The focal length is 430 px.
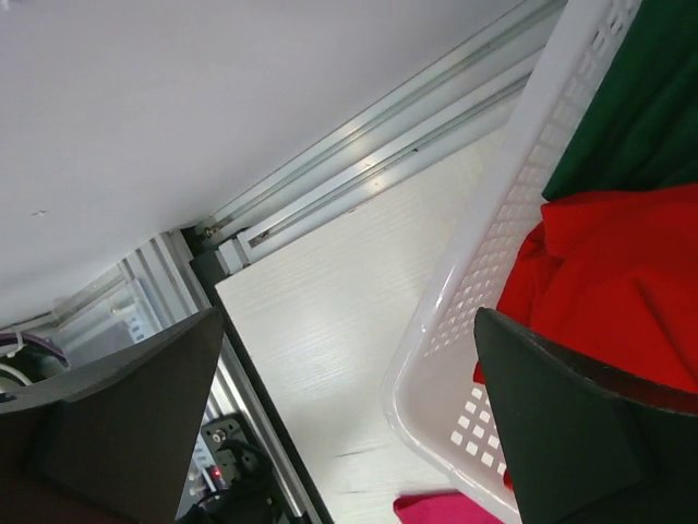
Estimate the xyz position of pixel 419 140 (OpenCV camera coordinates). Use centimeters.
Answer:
(5.3, -10.0, 33.3)

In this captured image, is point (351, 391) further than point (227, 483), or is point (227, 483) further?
point (227, 483)

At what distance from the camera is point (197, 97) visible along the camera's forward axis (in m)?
0.219

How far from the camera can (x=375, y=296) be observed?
0.369 meters

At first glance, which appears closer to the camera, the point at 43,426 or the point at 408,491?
the point at 43,426

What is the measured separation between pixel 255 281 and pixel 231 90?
0.228 meters

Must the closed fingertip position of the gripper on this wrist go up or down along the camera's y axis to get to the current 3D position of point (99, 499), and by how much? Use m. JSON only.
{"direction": "down", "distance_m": 0.026}

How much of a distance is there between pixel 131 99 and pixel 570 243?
9.52 inches

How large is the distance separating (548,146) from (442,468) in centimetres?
18.6

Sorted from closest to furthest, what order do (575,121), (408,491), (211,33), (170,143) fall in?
(211,33) → (575,121) → (170,143) → (408,491)

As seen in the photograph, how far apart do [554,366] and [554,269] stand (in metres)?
0.187

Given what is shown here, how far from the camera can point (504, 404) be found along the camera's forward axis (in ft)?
0.402

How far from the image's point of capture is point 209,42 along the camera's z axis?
0.178 meters

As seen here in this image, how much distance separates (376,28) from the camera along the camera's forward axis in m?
0.225

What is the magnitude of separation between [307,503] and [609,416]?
46.6 cm

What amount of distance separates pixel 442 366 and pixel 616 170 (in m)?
0.155

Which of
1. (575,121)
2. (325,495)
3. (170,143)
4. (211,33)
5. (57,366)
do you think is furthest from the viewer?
(57,366)

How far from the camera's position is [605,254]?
22.3 centimetres

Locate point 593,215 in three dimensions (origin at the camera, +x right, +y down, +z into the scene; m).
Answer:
(0.133, -0.029, 0.233)

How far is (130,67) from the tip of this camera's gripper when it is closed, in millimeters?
134

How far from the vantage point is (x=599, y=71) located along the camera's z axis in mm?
202

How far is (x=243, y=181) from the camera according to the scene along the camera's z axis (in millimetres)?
408

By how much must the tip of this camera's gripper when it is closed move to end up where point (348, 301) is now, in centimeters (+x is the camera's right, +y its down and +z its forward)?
(-0.1, 1.2, 23.2)

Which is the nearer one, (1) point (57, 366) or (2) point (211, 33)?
(2) point (211, 33)

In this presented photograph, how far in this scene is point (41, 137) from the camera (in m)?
0.193

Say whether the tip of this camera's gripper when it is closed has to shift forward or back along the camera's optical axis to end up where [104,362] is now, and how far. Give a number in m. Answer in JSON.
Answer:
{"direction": "back", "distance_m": 0.053}

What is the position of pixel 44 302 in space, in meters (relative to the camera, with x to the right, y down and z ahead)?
(-0.389, 0.043, 0.535)
